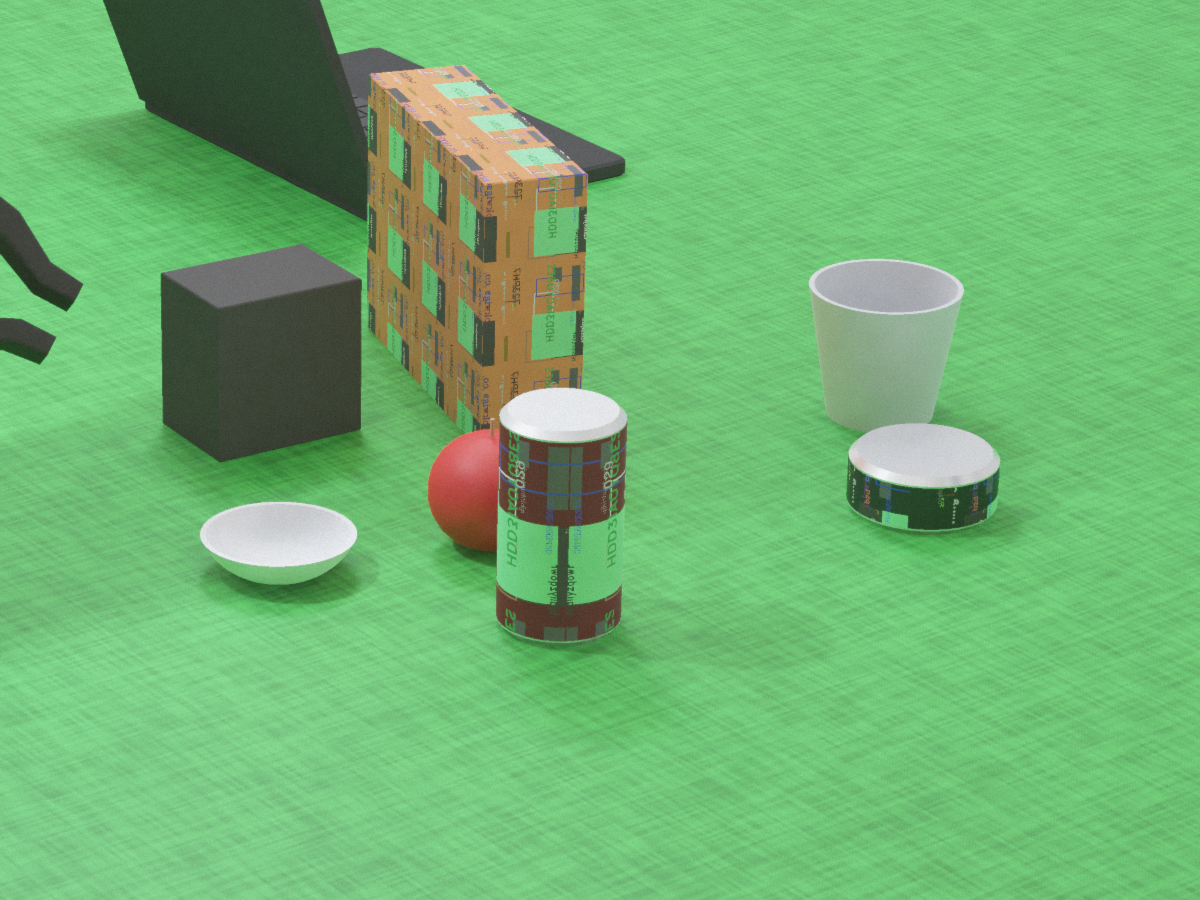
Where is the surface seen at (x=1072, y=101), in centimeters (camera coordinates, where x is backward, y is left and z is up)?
(-304.1, -34.3, 25.3)

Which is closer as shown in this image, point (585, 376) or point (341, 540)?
point (341, 540)

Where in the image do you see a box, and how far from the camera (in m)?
[261, 351], 2.383 m

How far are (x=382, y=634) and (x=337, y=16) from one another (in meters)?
1.081

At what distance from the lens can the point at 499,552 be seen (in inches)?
85.98

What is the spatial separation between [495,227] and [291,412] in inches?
6.45

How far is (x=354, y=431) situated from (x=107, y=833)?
50.3 cm

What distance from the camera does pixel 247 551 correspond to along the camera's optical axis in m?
2.273

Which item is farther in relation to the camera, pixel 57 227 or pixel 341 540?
pixel 57 227

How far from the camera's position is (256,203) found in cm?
279.4

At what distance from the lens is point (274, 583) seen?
2.234 metres

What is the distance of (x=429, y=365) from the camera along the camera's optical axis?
2.486 m

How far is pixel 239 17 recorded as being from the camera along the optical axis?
2749 mm

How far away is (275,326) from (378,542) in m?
0.160

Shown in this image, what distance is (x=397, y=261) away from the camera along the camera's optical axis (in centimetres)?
252.0

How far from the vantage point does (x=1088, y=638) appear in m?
2.211

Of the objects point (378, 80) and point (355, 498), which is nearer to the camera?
point (355, 498)

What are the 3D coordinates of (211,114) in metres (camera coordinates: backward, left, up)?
(-2.876, 0.267, 0.230)
